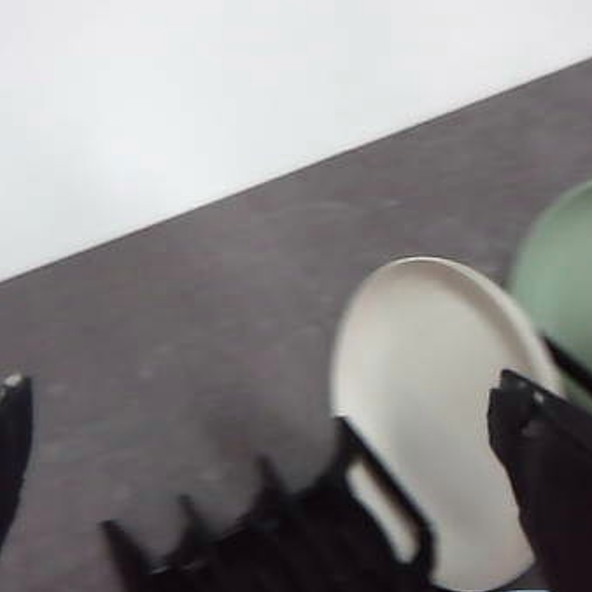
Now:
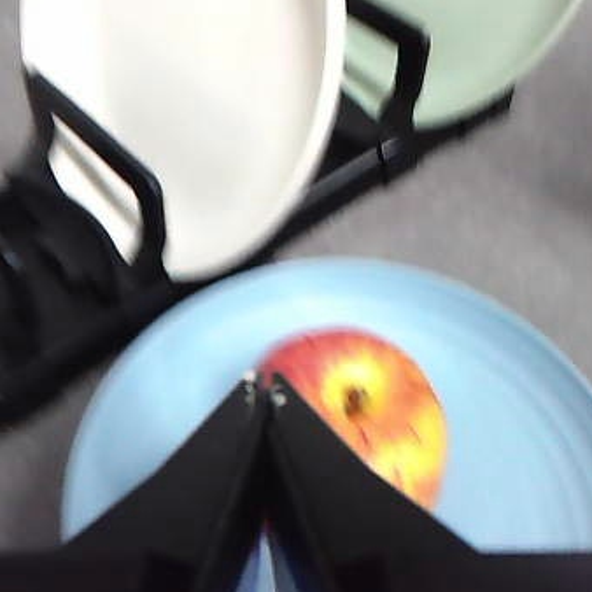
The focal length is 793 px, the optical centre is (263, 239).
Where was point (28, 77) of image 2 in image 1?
[336, 417]
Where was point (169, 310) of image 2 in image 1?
out of view
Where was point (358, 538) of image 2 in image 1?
on the gripper
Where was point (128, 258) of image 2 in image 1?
[404, 561]
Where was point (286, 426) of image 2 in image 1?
on the gripper
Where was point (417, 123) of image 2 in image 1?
out of view
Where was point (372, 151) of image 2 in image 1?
out of view
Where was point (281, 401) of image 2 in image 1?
on the gripper
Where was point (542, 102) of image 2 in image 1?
out of view
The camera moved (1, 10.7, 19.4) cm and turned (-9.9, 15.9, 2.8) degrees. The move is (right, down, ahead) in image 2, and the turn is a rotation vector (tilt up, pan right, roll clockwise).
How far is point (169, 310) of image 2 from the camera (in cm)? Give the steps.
In image 1: out of view, so can't triangulate
Depth by eye ≈ 35.3 cm
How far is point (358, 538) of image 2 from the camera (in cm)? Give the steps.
In image 1: it moves with the camera, so can't triangulate
Depth by eye ≈ 8.1 cm
